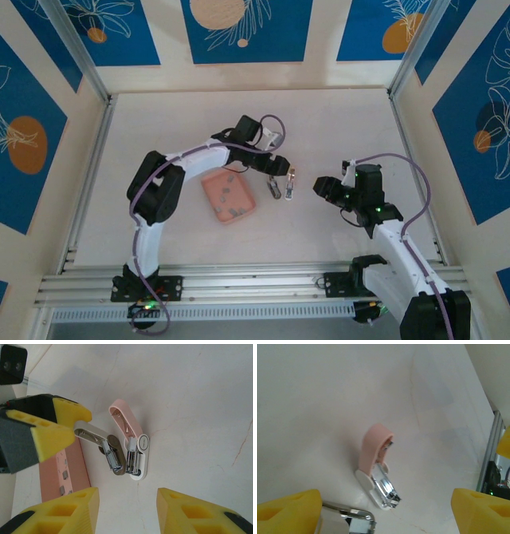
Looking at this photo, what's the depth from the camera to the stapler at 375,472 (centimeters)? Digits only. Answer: 16.1
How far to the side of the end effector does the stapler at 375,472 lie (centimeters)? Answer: 1.0 to the left
